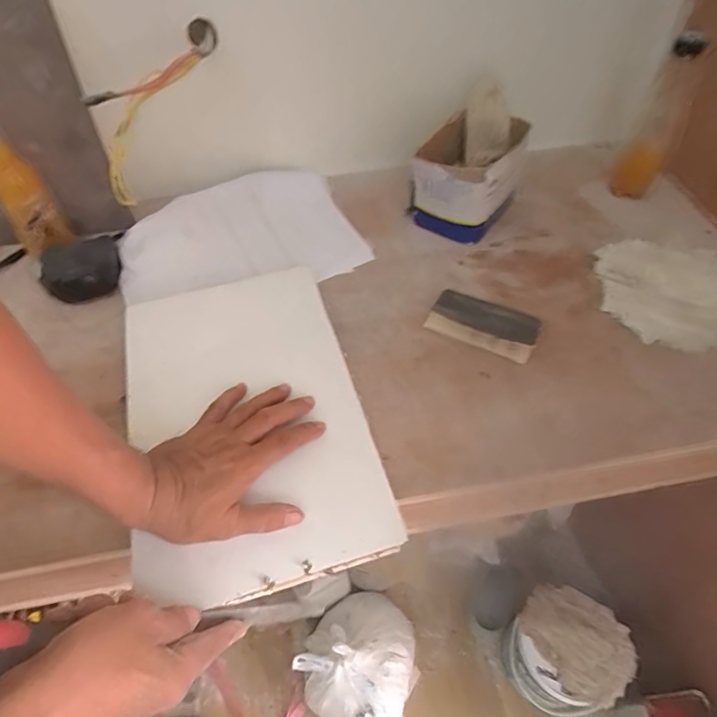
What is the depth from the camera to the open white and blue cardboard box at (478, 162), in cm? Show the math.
Edges: (517, 117), (424, 228)
Actual size across the view ~ 18.6 cm
Size in the image = sqrt((517 - 424)**2 + (228 - 117)**2) = 145 px
Focal length ~ 500 px
Distance from the camera = focal length * actual size / size in the image = 500 * 18.6 / 145 = 64.1 cm
